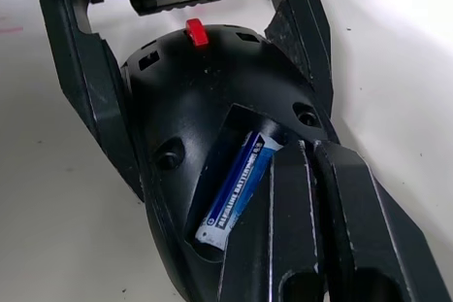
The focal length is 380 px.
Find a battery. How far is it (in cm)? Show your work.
Position in the image: (236, 186)
Edge pixels: (207, 243), (266, 137)
Size in the image = sqrt((266 - 207)^2 + (243 - 137)^2) = 121 px
Physical size: about 3.2 cm
Distance = focal length * physical size / size in the image = 380 * 3.2 / 121 = 10.0 cm
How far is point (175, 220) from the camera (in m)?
0.097
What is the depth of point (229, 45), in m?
0.125
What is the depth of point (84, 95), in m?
0.106
